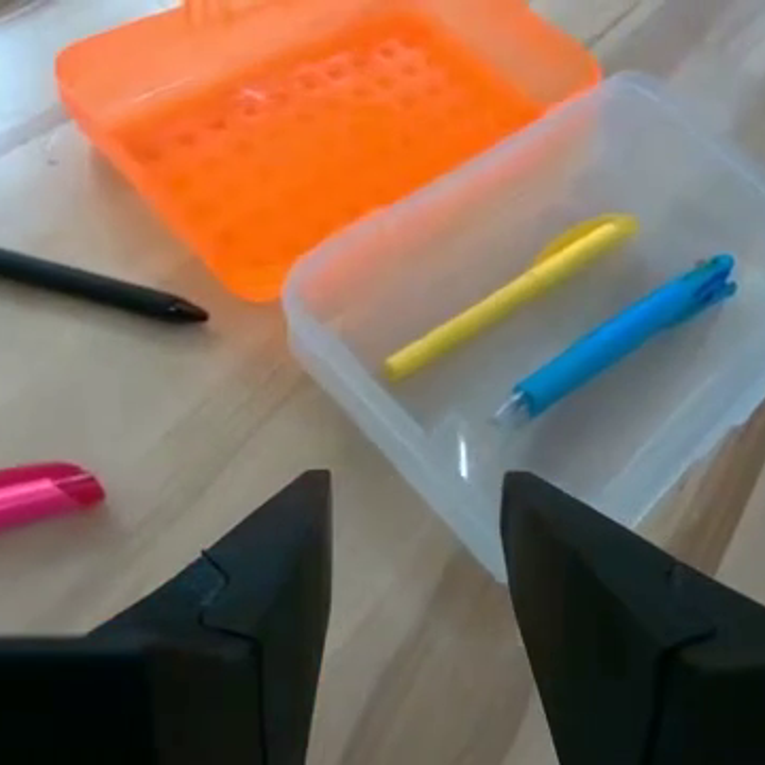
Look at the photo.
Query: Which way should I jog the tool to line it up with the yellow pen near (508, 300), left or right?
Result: right
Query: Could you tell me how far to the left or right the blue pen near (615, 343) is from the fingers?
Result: right: 8.7 cm
